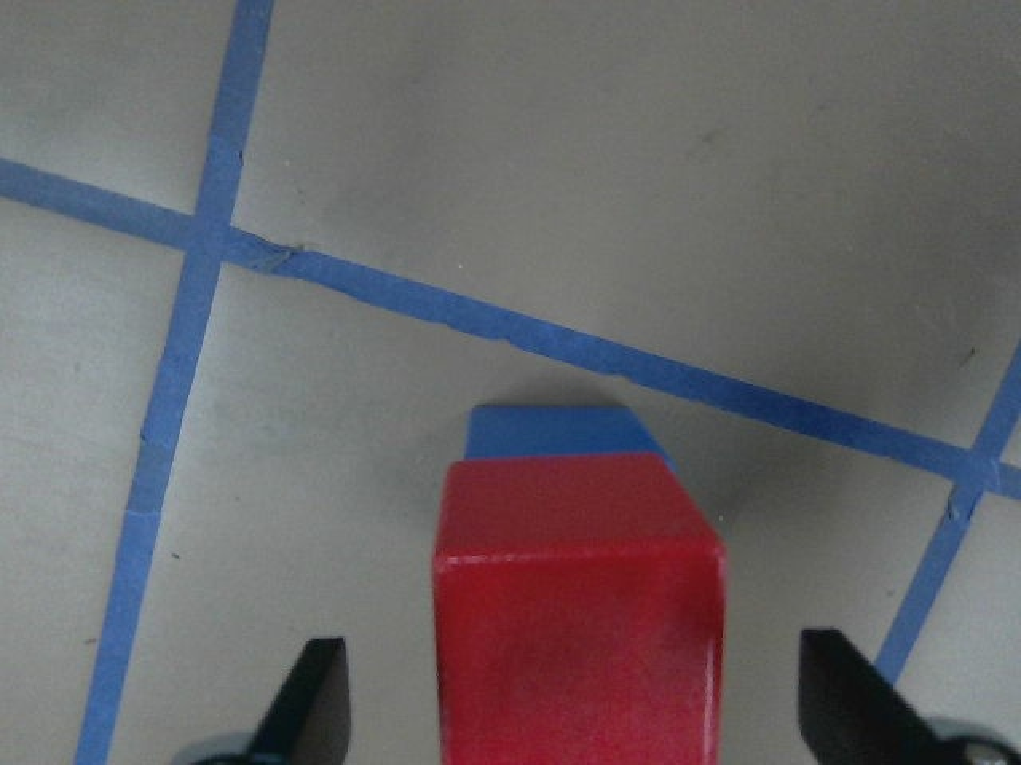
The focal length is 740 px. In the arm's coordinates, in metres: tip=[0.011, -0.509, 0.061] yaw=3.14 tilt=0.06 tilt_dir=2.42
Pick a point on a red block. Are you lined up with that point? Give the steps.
Red block: at (579, 564)
Where the gripper would land: (568, 649)
Error right in the picture ≈ -0.002 m
Error up in the picture ≈ 0.033 m
Picture right, in the arm's axes = (cos(yaw), sin(yaw)) = (cos(3.14), sin(3.14)) = (-1.000, 0.002)
Picture up, in the arm's axes = (-sin(yaw), cos(yaw)) = (-0.002, -1.000)
Move = error right * picture right + error up * picture up = -0.002 * (-1.000, 0.002) + 0.033 * (-0.002, -1.000) = (0.002, -0.033) m
New position = tip + move = (0.011, -0.509) + (0.002, -0.033) = (0.013, -0.542) m
Distance to move = sqrt(0.002^2 + (-0.033)^2) = 0.033 m
Lined up (within 0.02 m)? 0.033 >= 0.02, so no
